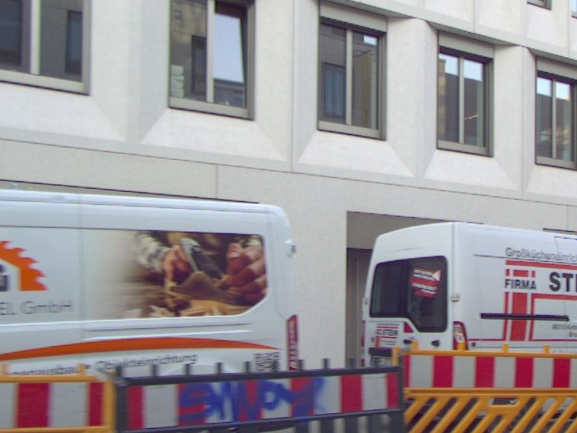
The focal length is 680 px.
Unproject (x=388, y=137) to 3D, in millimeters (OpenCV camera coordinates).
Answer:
(1837, -1371, 12529)

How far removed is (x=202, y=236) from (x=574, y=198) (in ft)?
35.4

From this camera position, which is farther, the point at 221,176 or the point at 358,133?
the point at 358,133

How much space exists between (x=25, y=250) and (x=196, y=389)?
2.04 meters

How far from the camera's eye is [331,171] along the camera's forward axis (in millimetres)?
11726

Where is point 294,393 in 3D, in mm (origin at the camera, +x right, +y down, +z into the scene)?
(40, 1170, 4613)

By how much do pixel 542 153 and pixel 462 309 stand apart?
8.30 meters

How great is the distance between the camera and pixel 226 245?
6.19 metres

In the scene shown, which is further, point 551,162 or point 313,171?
point 551,162

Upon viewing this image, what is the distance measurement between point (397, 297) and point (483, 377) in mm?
1033

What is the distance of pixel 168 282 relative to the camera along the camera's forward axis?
5935 mm

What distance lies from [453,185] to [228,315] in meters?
7.87

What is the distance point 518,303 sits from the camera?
7.72 metres

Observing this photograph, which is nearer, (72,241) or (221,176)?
(72,241)

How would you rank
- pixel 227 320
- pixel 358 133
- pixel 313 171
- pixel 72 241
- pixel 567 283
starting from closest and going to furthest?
pixel 72 241, pixel 227 320, pixel 567 283, pixel 313 171, pixel 358 133

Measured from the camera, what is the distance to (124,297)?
5698 millimetres

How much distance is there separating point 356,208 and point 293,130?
1.70 meters

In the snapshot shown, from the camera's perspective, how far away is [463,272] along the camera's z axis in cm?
746

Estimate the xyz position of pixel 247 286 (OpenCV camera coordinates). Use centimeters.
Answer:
(-38, 63, 627)

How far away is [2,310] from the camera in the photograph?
530 centimetres

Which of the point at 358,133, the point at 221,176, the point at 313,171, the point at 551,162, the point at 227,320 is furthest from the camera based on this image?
the point at 551,162

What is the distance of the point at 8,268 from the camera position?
5388 mm

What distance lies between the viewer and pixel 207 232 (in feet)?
20.2
